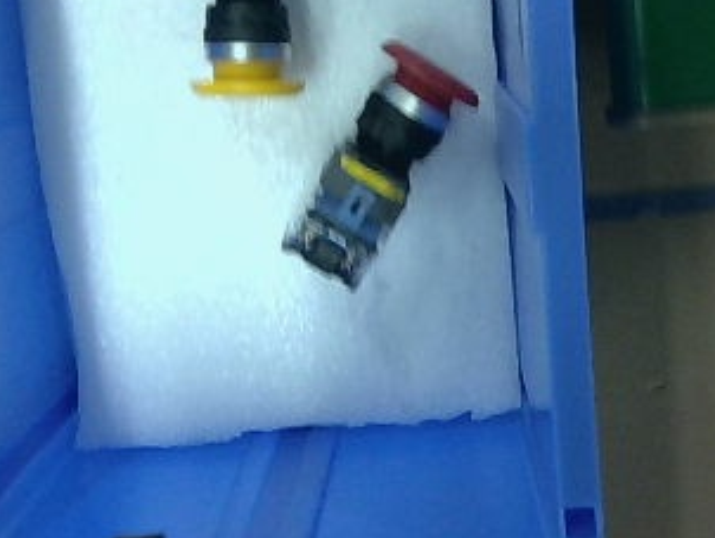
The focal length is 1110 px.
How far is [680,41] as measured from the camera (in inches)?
13.65

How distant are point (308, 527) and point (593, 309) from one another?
0.152 meters

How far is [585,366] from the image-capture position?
1.000ft

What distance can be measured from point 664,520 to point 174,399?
8.26 inches

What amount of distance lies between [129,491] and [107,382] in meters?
0.044

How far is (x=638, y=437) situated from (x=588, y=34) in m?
0.168

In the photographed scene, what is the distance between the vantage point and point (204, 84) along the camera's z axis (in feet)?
1.234

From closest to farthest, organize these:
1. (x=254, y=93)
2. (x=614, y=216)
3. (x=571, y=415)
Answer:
(x=571, y=415) < (x=254, y=93) < (x=614, y=216)

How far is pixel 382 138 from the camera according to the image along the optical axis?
1.227 feet

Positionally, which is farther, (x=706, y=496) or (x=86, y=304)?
(x=706, y=496)

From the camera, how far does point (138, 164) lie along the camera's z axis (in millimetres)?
406

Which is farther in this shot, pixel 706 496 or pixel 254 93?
pixel 706 496

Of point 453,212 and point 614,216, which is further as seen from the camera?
point 614,216

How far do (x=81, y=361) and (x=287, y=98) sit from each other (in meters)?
0.127

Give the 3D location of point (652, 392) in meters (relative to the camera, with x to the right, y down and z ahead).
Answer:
(0.121, 0.051, 0.454)

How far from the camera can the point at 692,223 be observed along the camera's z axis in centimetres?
43.4

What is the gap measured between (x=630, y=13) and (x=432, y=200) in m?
0.101

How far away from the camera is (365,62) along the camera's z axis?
39.1 cm

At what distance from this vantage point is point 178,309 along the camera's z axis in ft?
1.376

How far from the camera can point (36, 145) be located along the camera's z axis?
0.410 metres

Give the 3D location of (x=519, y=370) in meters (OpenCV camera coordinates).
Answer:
(0.061, 0.038, 0.418)

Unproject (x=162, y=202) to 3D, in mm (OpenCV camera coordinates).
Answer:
(-71, -25, 410)

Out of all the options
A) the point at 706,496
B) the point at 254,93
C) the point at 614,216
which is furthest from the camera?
the point at 706,496
